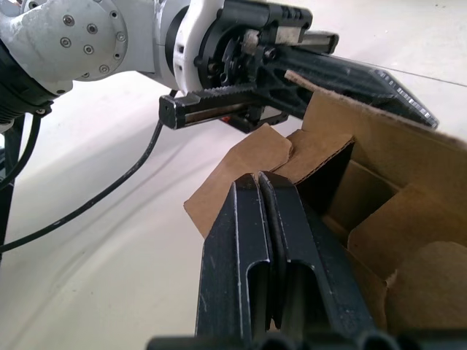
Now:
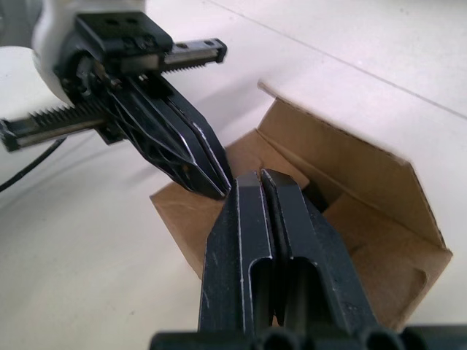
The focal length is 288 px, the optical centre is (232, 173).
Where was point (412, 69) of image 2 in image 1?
[460, 61]
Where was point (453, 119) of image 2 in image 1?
out of view
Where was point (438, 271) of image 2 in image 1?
out of view
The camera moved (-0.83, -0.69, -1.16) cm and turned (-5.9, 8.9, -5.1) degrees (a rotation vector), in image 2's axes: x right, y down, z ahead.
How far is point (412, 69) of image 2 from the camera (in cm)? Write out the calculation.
Same point in image 1: (460, 61)
Lens distortion: small
Corrected for the turn = (460, 61) rotated by (5.9, -8.9, 5.1) degrees = (411, 57)
Parallax in y = 57 − 69 = -12 px
Pixels from centre = 57 − 173 = -116 px
Depth = (focal length × move down − pixels from centre × move ahead) ÷ parallax = (288 × (-0.69) − (-116) × (-1.16)) ÷ (-12) = (-198.72 − 134.56) ÷ (-12) = -333.28 ÷ (-12) = 27.8 cm
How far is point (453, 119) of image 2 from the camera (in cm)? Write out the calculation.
Same point in image 1: out of view, so can't triangulate
Depth ≈ 22.7 cm
